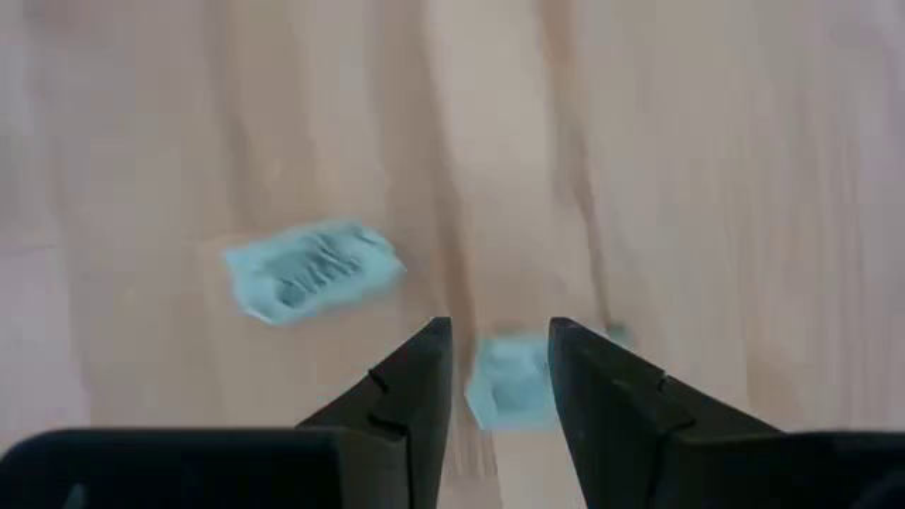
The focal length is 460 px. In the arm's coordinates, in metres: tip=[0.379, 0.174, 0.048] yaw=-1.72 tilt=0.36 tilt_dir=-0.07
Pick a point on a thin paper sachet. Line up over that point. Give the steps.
Thin paper sachet: at (512, 382)
Where the gripper would land: (490, 310)
Gap right in the image: about 0.007 m
Gap up in the image: about -0.025 m
Image right, in the arm's axes = (cos(yaw), sin(yaw)) = (cos(-1.72), sin(-1.72)) = (-0.149, -0.989)
Image up, in the arm's axes = (-sin(yaw), cos(yaw)) = (0.989, -0.149)
Move = gap right * image right + gap up * image up = 0.007 * (-0.149, -0.989) + (-0.025) * (0.989, -0.149) = (-0.026, -0.003) m
Goal = tip + move = (0.379, 0.174) + (-0.026, -0.003) = (0.353, 0.171) m
Distance to move = sqrt((-0.026)^2 + (-0.003)^2) = 0.026 m
Lined up to begin with (within 0.02 m)? 0.026 >= 0.02, so no
